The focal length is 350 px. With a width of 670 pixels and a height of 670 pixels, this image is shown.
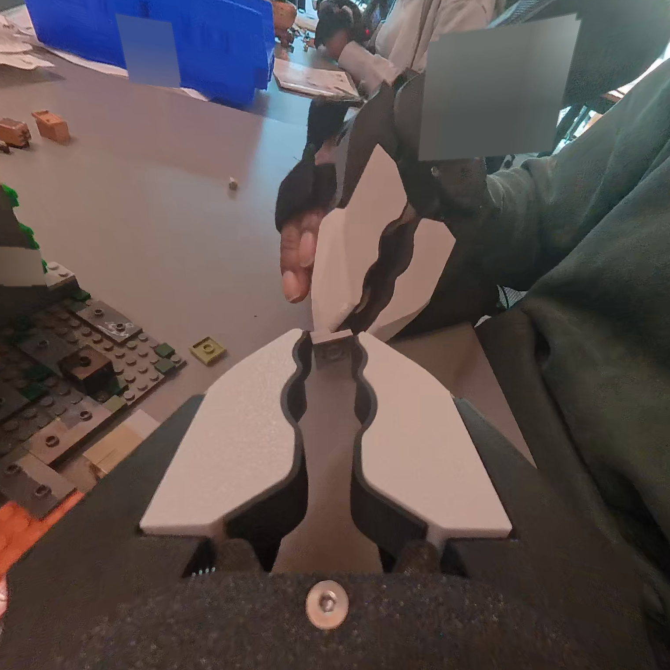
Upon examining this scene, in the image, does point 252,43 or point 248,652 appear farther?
point 252,43

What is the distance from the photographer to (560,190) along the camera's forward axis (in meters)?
0.34

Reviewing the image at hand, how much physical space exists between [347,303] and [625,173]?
0.28 metres

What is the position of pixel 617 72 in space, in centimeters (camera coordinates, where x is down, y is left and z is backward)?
(-9.8, -10.7, -14.1)

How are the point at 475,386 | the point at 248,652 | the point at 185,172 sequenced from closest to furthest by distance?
the point at 248,652 → the point at 475,386 → the point at 185,172

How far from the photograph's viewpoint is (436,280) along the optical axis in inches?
7.11

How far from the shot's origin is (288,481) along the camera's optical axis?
68 mm

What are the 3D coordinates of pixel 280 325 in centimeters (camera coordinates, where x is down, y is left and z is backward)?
(-0.5, 3.8, -25.1)

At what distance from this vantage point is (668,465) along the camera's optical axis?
167mm

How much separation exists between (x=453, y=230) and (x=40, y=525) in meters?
0.23

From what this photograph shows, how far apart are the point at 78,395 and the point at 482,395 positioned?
9.92 inches

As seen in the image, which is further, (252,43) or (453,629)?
(252,43)

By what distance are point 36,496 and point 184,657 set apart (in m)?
0.14

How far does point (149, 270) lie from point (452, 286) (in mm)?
242

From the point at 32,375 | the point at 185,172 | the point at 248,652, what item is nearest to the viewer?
the point at 248,652

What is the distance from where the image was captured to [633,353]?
0.690 feet

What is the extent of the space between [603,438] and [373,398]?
174 mm

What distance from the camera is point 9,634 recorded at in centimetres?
4.5

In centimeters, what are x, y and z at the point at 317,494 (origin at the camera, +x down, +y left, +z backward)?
(8.3, 0.9, -17.6)

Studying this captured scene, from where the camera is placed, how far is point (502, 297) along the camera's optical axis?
1.249 ft

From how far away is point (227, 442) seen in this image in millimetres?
77

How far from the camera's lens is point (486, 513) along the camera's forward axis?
0.06 meters

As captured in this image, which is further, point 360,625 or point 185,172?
point 185,172
